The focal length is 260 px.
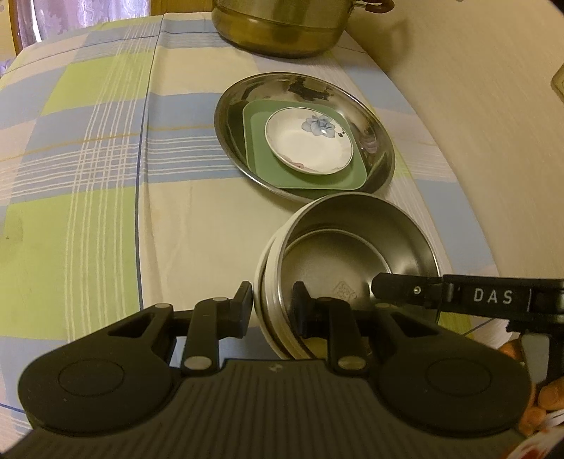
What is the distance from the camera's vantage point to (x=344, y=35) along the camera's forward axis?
1.780 ft

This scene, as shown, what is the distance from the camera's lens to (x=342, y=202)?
168 mm

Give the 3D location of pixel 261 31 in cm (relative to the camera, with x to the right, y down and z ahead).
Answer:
(-2.4, -31.1, 34.4)

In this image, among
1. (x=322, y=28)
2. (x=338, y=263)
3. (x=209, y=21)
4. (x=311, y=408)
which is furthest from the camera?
(x=209, y=21)

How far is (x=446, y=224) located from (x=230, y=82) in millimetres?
370

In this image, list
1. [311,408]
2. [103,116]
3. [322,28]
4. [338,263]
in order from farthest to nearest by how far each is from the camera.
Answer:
[322,28]
[103,116]
[338,263]
[311,408]

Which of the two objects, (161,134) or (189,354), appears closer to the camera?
(189,354)

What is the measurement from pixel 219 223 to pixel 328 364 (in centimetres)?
19.7

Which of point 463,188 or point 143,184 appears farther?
point 463,188

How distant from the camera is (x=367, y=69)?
465 mm

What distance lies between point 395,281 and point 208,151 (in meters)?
0.23

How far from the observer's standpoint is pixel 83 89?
282 mm

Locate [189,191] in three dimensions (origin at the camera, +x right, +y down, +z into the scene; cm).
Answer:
(-8.5, -3.2, 25.1)

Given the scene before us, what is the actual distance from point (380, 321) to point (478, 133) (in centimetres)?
41.9

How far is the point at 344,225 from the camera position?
0.18 metres

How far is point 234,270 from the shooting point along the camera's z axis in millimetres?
226

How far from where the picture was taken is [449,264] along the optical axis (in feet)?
0.93

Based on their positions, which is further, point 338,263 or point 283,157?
point 283,157

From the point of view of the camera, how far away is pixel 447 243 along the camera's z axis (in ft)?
0.98

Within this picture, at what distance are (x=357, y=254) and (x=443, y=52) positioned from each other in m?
0.44

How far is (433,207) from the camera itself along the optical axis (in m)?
0.32

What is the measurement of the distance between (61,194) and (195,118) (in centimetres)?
18.4

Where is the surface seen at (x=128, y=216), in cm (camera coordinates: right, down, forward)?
(-14.0, -0.6, 22.4)
